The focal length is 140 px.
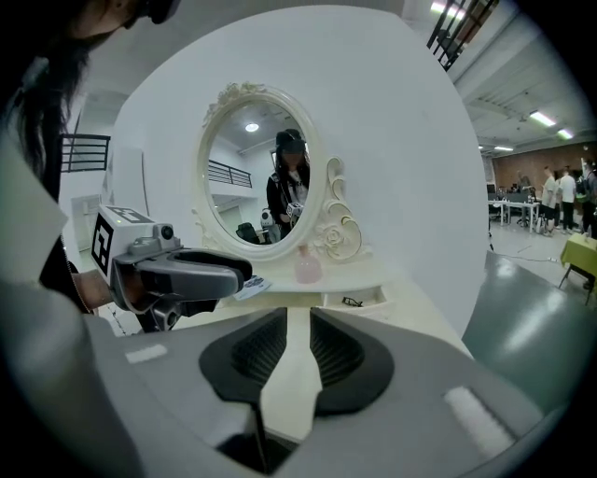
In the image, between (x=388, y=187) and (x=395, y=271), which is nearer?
(x=388, y=187)

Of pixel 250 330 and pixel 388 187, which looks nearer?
pixel 250 330

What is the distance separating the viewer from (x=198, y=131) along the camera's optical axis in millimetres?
441

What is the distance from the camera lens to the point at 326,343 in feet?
0.273

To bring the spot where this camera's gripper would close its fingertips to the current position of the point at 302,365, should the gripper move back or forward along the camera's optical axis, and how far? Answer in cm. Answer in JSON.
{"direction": "forward", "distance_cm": 11.4}

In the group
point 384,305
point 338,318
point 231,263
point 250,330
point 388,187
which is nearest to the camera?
point 250,330

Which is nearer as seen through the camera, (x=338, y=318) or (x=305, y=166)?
(x=338, y=318)

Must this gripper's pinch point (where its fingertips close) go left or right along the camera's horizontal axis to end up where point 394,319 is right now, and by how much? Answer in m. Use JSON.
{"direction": "right", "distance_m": 0.228}

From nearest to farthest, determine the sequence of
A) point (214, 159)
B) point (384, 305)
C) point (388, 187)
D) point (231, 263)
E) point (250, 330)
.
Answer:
1. point (250, 330)
2. point (231, 263)
3. point (384, 305)
4. point (388, 187)
5. point (214, 159)

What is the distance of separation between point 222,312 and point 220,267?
1.513 ft

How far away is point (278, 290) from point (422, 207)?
0.498 m

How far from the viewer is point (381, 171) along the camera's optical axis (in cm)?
35.0

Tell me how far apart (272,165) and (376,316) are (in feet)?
1.720

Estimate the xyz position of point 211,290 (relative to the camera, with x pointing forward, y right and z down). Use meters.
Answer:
(0.107, -0.076, 0.046)

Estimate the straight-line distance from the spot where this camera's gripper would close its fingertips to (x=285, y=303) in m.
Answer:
0.369

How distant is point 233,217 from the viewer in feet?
1.764

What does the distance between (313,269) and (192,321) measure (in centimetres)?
49.2

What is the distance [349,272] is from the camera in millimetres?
381

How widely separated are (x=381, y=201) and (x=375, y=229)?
3.33 inches

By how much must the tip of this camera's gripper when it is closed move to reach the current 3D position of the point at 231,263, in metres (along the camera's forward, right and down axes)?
(0.040, -0.067, -0.024)

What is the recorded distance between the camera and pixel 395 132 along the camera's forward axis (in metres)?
0.313

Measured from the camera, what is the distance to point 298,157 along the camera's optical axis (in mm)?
414

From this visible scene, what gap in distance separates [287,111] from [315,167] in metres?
0.221

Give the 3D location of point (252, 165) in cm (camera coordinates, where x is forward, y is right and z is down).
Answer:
(47.7, -17.1, -26.8)

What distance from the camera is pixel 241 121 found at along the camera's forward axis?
1.412 feet

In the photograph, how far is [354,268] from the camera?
15.77 inches

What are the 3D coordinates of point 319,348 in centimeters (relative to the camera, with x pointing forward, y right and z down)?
(9.0, 1.6, 8.4)
